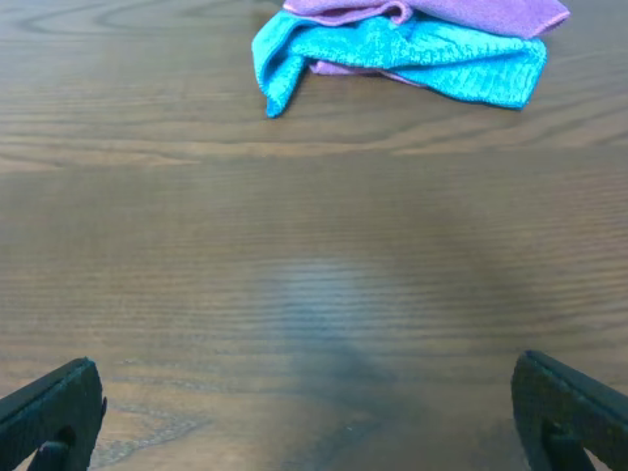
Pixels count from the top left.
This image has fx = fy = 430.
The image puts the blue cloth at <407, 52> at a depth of 328 millimetres.
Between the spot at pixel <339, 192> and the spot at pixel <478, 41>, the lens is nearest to the spot at pixel <339, 192>.
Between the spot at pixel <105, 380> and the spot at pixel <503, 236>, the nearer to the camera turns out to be the spot at pixel <105, 380>.
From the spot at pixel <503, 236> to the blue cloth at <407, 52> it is 163 millimetres.
